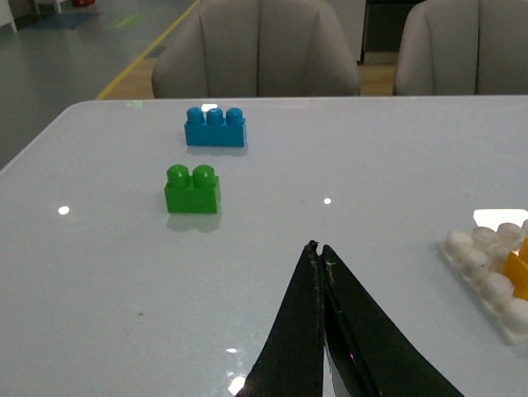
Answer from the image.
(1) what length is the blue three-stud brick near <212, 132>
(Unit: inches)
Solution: 4 in
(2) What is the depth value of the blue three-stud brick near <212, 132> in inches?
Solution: 27 in
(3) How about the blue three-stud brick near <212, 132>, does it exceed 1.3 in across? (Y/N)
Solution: Y
